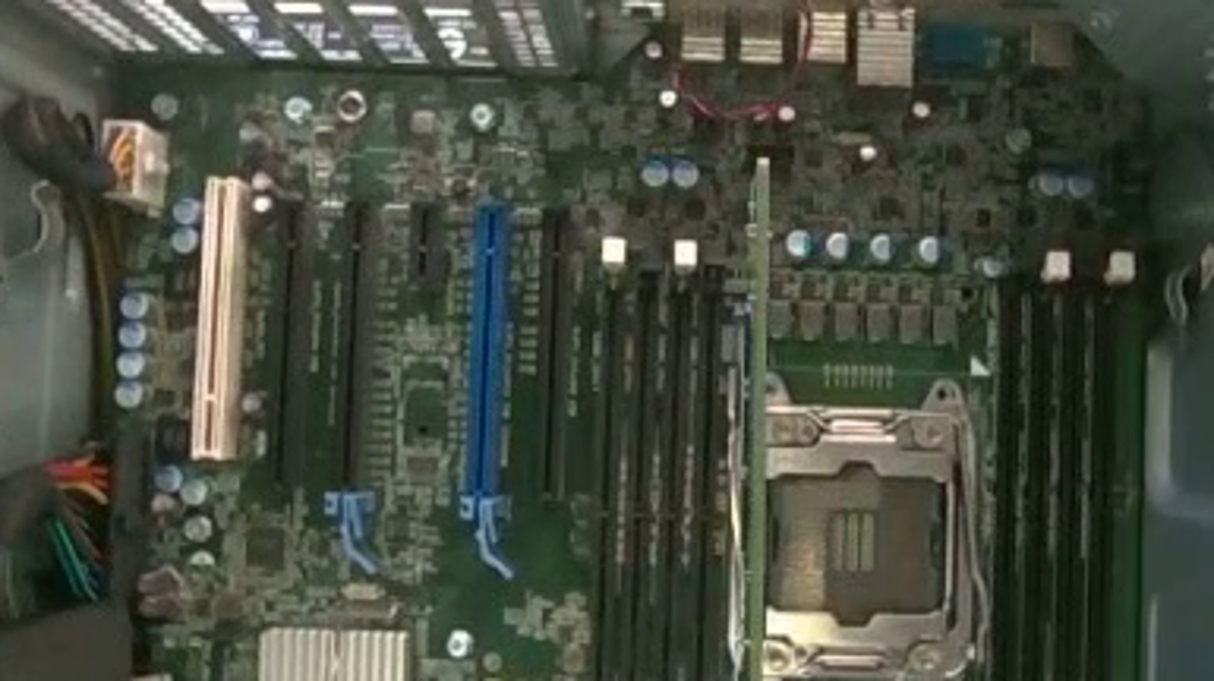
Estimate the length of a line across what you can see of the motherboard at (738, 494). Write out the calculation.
Actual span ≈ 30.5 cm
Edges: (153, 515), (1136, 480)
Span in pixels = √((1136 − 153)² + (515 − 480)²) = 984 px
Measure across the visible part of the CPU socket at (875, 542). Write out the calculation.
Actual span ≈ 8.3 cm
Edges: (872, 680), (879, 409)
Span in pixels = √((879 − 872)² + (680 − 409)²) = 271 px
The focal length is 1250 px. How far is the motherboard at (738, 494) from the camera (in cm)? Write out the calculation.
Distance = focal length × actual span ÷ span in pixels = 1250 × 30.5 ÷ 984 = 38.7 cm
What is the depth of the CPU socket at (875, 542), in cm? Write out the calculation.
Distance = focal length × actual span ÷ span in pixels = 1250 × 8.3 ÷ 271 = 38.3 cm
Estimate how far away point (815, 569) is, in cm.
38.4
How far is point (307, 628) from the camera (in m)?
0.377
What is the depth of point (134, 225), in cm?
38.7
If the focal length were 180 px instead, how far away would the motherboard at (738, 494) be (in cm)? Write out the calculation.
Distance = focal length × actual span ÷ span in pixels = 180 × 30.5 ÷ 984 = 5.6 cm
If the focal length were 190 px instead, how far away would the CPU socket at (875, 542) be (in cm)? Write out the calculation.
Distance = focal length × actual span ÷ span in pixels = 190 × 8.3 ÷ 271 = 5.8 cm
